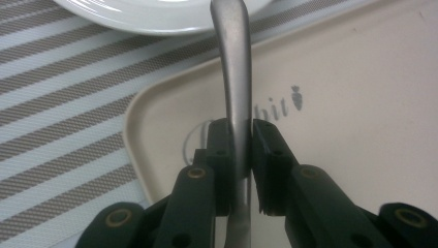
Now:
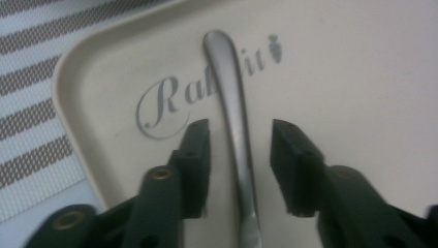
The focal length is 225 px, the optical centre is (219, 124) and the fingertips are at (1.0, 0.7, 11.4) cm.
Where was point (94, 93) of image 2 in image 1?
[153, 130]
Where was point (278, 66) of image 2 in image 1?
[299, 112]
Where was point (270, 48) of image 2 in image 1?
[292, 97]
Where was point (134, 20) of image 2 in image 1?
[182, 75]
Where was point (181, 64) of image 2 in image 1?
[217, 109]
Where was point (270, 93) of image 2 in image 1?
[291, 136]
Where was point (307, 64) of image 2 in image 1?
[324, 111]
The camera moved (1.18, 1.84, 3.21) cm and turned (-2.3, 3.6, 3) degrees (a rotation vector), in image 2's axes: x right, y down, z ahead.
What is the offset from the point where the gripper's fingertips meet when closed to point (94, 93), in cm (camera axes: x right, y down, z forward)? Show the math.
In image 1: (153, 130)
Lens distortion: small
Without the rotation = (153, 130) rotated by (2.3, -3.6, -3) degrees = (138, 125)
Parallax in x = 138 - 94 = 44 px
Pixels from centre = 138 - 219 = -81 px
Depth = (focal length * move right - pixels from centre * move ahead) / parallax = (225 * 1.18 - (-81) * 3.21) / 44 = (265.5 - (-260.01)) / 44 = 525.51 / 44 = 11.9 cm
Right of the camera = (x - centre x) * depth / focal length = (94 - 219) * 11.9 / 225 = -6.6 cm
Down from the camera = (y - centre y) * depth / focal length = (93 - 124) * 11.9 / 225 = -1.6 cm
Offset = (right, down, depth) - fingertips = (-6.6, -1.6, 11.9) - (1.0, 0.7, 11.4) = (-7.6, -2.3, 0.5) cm
Between the fingers? no
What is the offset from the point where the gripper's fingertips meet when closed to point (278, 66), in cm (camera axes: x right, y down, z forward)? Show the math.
In image 1: (299, 112)
Lens distortion: small
Without the rotation = (299, 112) rotated by (2.3, -3.6, -3) degrees = (283, 100)
Parallax in y = 100 - 66 = 34 px
Pixels from centre = 100 - 124 = -24 px
Depth = (focal length * move down - pixels from centre * move ahead) / parallax = (225 * 1.84 - (-24) * 3.21) / 34 = (414 - (-77.04)) / 34 = 491.04 / 34 = 14.4 cm
Right of the camera = (x - centre x) * depth / focal length = (278 - 219) * 14.4 / 225 = 3.8 cm
Down from the camera = (y - centre y) * depth / focal length = (66 - 124) * 14.4 / 225 = -3.7 cm
Offset = (right, down, depth) - fingertips = (3.8, -3.7, 14.4) - (1.0, 0.7, 11.4) = (2.8, -4.4, 3.0) cm
Between the fingers? no
